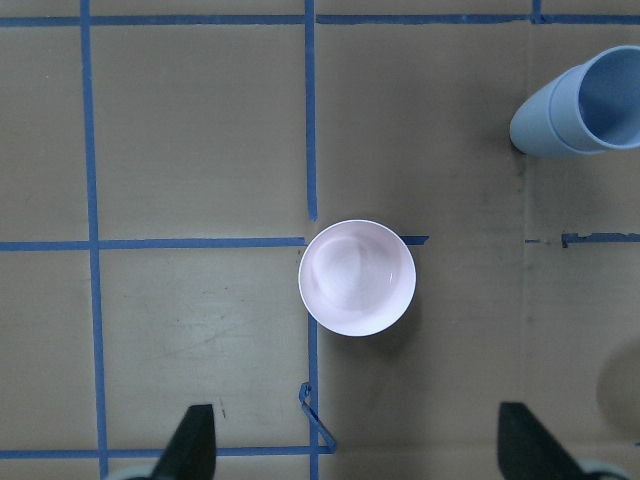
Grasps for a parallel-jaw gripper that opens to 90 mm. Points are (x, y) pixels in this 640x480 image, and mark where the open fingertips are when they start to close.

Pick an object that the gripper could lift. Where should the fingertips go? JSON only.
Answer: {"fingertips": [[361, 267], [411, 234]]}

